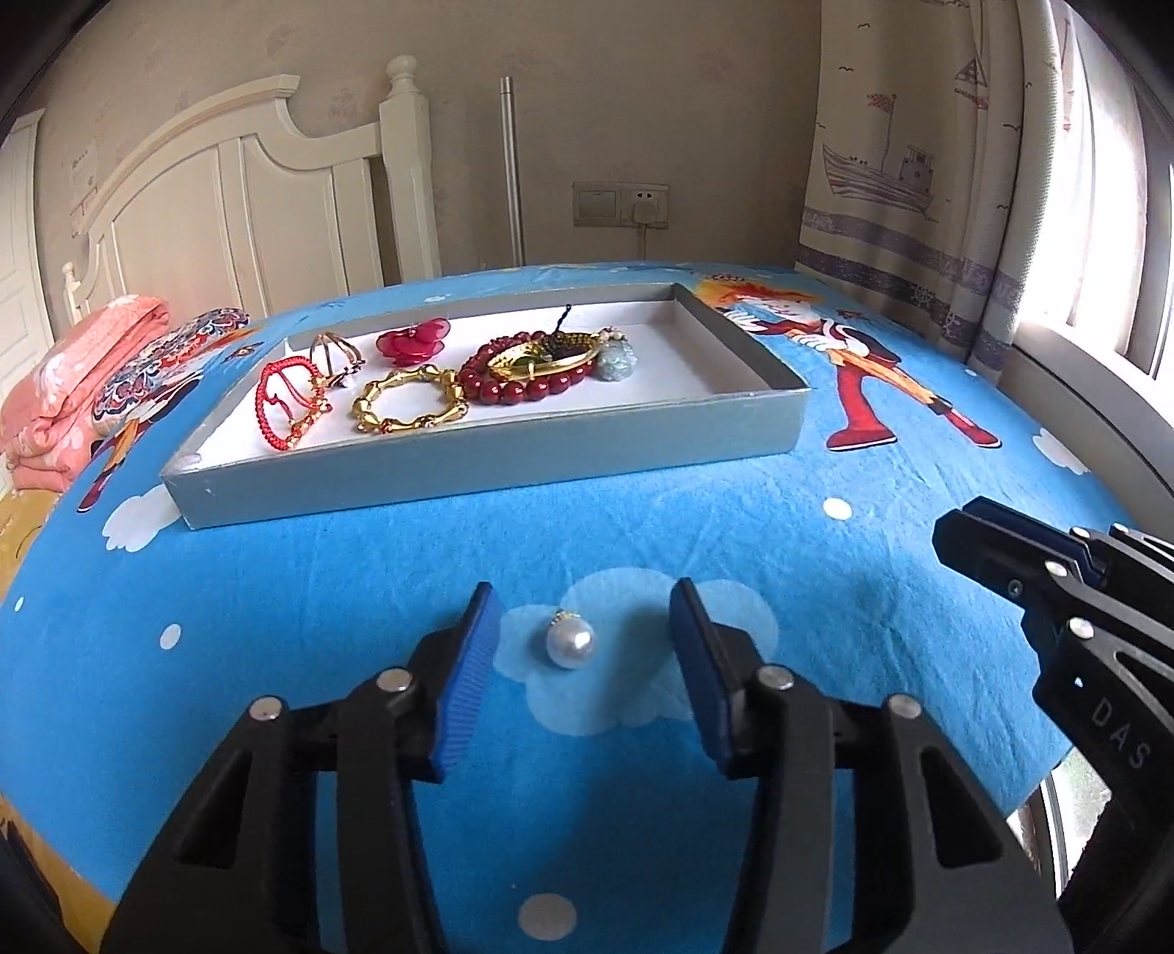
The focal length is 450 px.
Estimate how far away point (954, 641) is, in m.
0.105
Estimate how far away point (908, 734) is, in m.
0.054
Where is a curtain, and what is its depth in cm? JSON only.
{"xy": [903, 169], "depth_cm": 35.8}
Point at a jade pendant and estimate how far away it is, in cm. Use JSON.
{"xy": [615, 359], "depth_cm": 23.1}
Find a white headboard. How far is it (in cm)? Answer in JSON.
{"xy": [243, 205], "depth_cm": 62.3}
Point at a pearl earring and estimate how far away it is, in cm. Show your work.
Position in the image: (569, 643)
Edge pixels: (546, 632), (594, 649)
Size in pixels = sqrt((594 - 546)^2 + (649 - 632)^2) = 51 px
Actual size: about 1.3 cm
Depth = focal length * actual size / size in pixels = 450 * 1.3 / 51 = 11.5 cm
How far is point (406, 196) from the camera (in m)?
0.642
